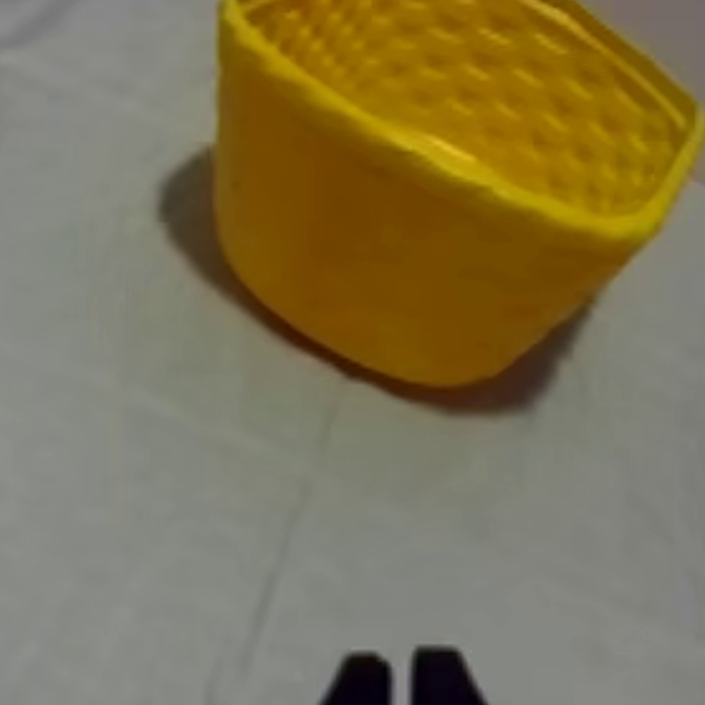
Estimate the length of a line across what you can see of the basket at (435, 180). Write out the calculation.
Actual size ≈ 17.9 cm
Edges: (213, 184), (686, 184)
Apparent size = 686 - 213 = 473 px
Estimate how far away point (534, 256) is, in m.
0.31
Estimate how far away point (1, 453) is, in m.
0.29
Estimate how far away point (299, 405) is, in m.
0.35
